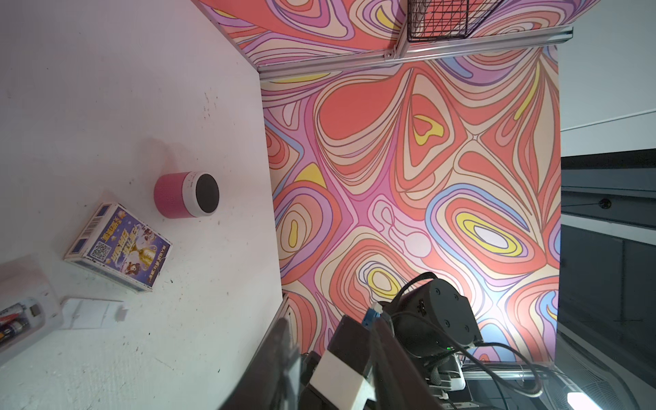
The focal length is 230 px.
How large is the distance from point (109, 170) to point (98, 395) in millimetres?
213

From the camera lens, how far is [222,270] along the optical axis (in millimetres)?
447

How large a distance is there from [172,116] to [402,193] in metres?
0.65

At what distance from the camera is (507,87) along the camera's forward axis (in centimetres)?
72.0

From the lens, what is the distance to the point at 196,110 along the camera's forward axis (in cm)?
40.5

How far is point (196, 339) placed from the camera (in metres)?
0.37

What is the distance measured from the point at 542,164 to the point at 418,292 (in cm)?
79.1

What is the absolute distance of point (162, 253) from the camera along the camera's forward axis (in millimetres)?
290

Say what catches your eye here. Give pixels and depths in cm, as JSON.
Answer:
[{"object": "blue card box", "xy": [119, 247], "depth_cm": 23.7}, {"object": "pink speaker", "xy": [185, 195], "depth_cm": 30.1}]

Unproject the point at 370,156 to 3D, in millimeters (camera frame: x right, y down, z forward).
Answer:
(138, -142, 774)

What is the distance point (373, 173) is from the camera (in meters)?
0.78

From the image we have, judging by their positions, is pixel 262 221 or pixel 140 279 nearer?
pixel 140 279

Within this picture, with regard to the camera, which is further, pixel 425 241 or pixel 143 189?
pixel 425 241

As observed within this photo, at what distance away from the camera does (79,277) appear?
0.713ft

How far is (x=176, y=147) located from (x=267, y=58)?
1.620 feet

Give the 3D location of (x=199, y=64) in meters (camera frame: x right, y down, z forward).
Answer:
(-0.239, -0.235, 0.419)

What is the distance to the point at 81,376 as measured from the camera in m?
0.21

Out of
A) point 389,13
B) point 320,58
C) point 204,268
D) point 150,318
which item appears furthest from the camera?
point 320,58
